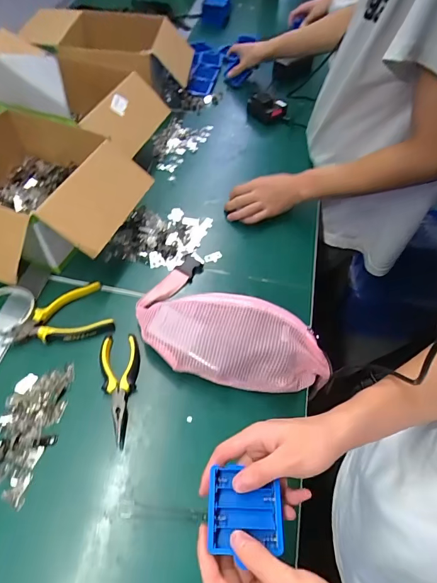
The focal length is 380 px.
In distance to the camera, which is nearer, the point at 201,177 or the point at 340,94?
the point at 340,94

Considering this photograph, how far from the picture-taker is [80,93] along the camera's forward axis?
84.7 cm

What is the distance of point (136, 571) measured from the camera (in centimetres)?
41.1

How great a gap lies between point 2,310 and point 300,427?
502 millimetres

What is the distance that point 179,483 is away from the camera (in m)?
0.47

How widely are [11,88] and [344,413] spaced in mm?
687

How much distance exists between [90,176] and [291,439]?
0.52 m

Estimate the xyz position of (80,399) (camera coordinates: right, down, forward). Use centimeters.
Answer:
(-19.2, 15.0, 52.2)

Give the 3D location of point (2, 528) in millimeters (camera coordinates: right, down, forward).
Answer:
(-250, 275, 436)

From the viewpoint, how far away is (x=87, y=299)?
0.61 m

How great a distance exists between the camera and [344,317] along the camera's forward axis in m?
1.29

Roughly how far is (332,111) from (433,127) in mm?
175

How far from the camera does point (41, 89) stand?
58.8cm

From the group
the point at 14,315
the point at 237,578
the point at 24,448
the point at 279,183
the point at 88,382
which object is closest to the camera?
the point at 237,578

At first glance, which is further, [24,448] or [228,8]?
[228,8]

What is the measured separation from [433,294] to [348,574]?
1.05m

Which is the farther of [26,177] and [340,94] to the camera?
[26,177]

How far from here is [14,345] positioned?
0.55 meters

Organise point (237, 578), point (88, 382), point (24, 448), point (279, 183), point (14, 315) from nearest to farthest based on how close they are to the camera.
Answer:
point (237, 578)
point (24, 448)
point (88, 382)
point (14, 315)
point (279, 183)

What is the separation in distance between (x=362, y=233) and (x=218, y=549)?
649mm

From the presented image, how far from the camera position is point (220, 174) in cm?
83.0

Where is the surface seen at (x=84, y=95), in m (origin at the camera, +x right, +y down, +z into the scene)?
(-0.305, -0.444, 0.850)

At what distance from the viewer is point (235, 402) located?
524mm
